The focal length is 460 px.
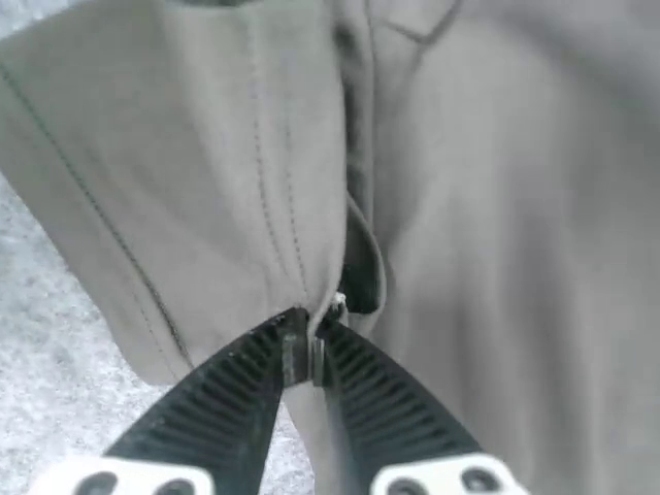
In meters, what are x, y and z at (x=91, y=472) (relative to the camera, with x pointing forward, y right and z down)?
(0.071, -0.038, 0.034)

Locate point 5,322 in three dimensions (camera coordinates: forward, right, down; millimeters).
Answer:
(158, -114, 25)

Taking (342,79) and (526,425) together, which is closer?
(342,79)

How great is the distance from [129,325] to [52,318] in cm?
3.0

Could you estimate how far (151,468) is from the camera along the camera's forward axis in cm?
7.2

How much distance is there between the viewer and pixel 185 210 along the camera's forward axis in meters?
0.142

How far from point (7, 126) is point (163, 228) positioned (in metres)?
0.051

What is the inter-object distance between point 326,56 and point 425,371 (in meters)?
0.109

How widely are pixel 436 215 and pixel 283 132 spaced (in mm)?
54

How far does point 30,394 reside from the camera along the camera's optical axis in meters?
0.170

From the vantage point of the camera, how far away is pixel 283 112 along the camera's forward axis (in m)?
0.128

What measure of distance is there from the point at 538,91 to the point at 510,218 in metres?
0.038

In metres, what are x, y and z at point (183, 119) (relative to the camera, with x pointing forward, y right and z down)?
(0.132, -0.045, -0.037)

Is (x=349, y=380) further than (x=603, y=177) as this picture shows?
No

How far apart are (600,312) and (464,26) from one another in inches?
4.05

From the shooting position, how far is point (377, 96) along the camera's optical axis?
133mm

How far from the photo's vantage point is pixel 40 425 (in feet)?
0.575

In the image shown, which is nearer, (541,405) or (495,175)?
(495,175)

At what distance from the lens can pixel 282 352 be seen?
0.378ft

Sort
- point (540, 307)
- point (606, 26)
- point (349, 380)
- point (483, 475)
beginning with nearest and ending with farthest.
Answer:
point (483, 475) → point (349, 380) → point (606, 26) → point (540, 307)

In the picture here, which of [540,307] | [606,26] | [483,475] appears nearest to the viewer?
[483,475]

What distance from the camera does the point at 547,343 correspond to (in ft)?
0.528

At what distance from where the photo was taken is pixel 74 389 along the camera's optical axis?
171 mm
